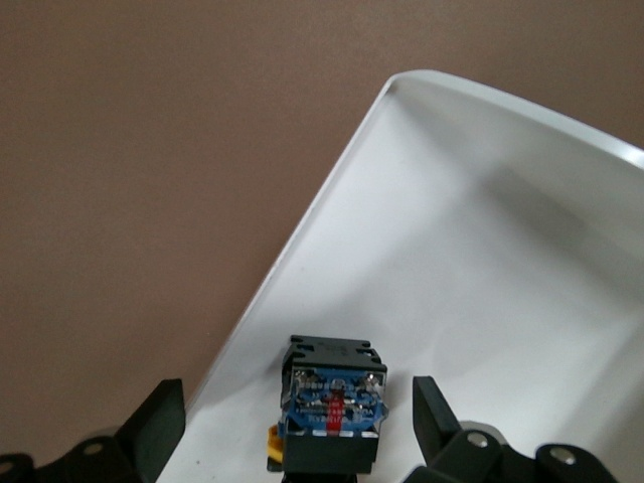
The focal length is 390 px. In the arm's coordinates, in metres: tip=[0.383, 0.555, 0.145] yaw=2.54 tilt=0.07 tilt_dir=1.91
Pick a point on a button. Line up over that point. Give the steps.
Button: pixel (333, 394)
Where the gripper would land: (298, 384)
Offset right in the picture: about 0.013 m
Offset up in the picture: about 0.011 m (as if seen from straight overhead; perspective puts the point's pixel below the landing spot)
Picture right, in the arm's axes = (cos(yaw), sin(yaw)) = (cos(2.54), sin(2.54)) = (-0.824, 0.566)
Picture up, in the arm's axes = (-sin(yaw), cos(yaw)) = (-0.566, -0.824)
Move = offset right * picture right + offset up * picture up = 0.013 * (-0.824, 0.566) + 0.011 * (-0.566, -0.824) = (-0.017, -0.002) m
New position = tip + move = (0.383, 0.555) + (-0.017, -0.002) = (0.366, 0.553) m
Length of the move = sqrt((-0.017)^2 + (-0.002)^2) = 0.017 m
Lined up before moving (within 0.02 m)? 0.017 < 0.02, so yes
